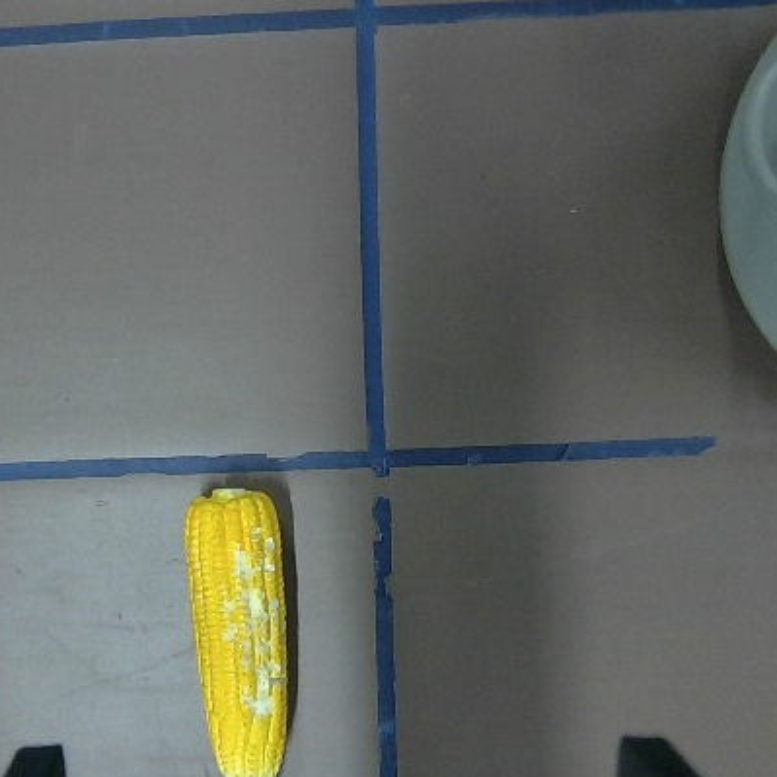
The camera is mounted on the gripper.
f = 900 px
With the gripper as reference, the corn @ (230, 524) sits to the left.
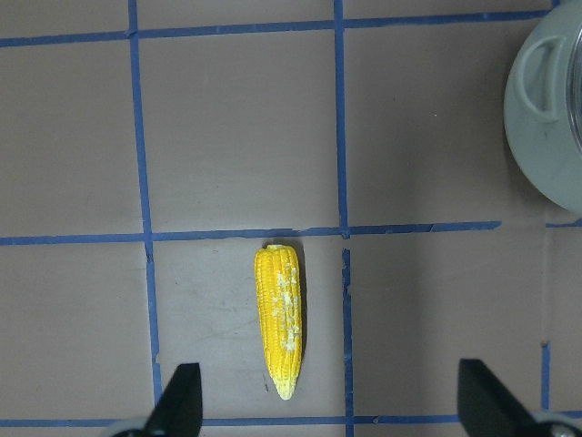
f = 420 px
With the gripper as reference, the corn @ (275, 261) sits to the left.
